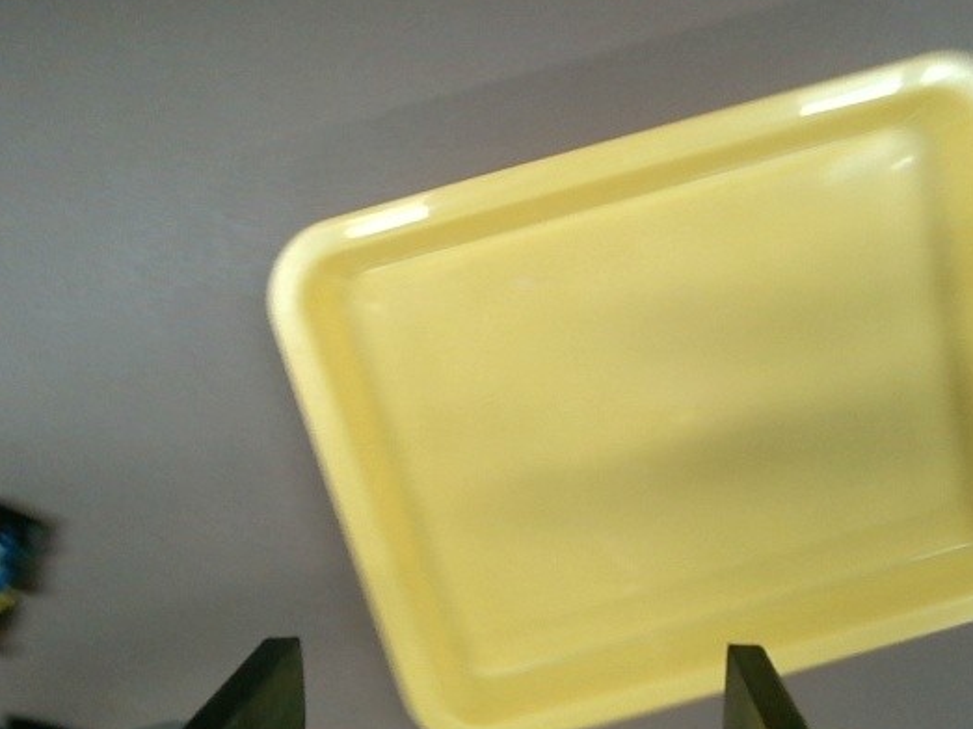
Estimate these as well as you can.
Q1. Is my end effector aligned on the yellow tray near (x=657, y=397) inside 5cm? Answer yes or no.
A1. no

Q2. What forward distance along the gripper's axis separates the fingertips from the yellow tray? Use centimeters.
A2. It's 19.6cm.

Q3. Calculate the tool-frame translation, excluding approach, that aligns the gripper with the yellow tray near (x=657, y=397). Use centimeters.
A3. It's 5.6cm to the right and 3.6cm up in the gripper's frame.

